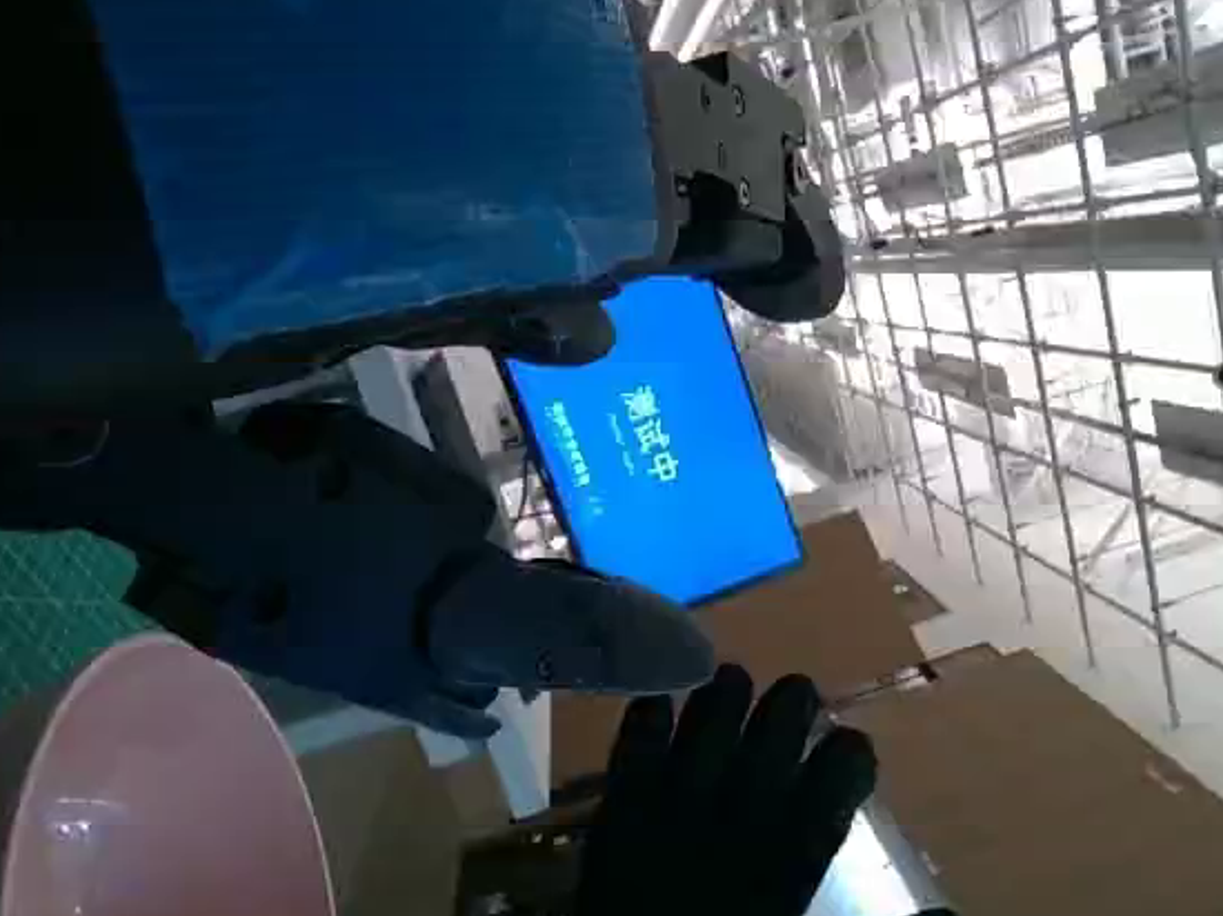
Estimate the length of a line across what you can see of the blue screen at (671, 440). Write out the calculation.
Real size ≈ 35.2 cm
Edge pixels: (545, 483), (756, 413)
Apparent size = sqrt((756 - 545)^2 + (483 - 413)^2) = 222 px
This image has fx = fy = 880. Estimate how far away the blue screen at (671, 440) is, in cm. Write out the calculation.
Depth = focal length * real size / apparent size = 880 * 35.2 / 222 = 139.5 cm
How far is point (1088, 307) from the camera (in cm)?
370.9
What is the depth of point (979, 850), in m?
2.772
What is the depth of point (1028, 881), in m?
2.610
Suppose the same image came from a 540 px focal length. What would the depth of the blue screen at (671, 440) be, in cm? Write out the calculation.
Depth = focal length * real size / apparent size = 540 * 35.2 / 222 = 85.6 cm
